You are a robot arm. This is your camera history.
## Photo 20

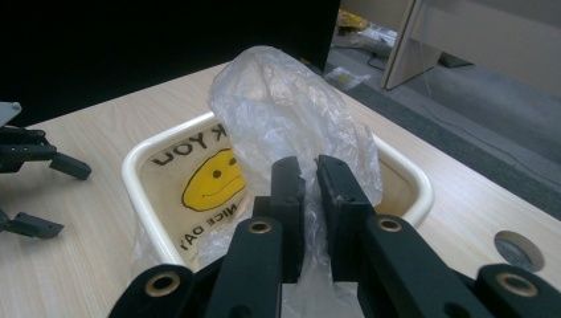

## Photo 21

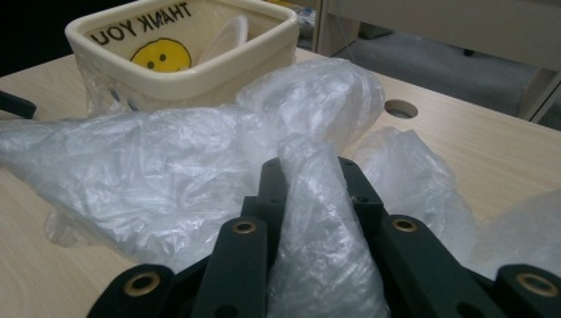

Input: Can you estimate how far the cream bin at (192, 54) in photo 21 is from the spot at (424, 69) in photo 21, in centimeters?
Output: 196.2
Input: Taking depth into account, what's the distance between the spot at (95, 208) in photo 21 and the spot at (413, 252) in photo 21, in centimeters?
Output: 12.0
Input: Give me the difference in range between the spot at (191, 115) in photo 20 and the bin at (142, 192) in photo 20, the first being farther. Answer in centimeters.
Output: 28.9
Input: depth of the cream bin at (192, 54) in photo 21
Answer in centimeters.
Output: 35.7
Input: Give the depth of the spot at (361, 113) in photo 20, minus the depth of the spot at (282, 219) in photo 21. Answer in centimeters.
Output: 40.8
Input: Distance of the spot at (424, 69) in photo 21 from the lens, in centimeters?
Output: 192.2
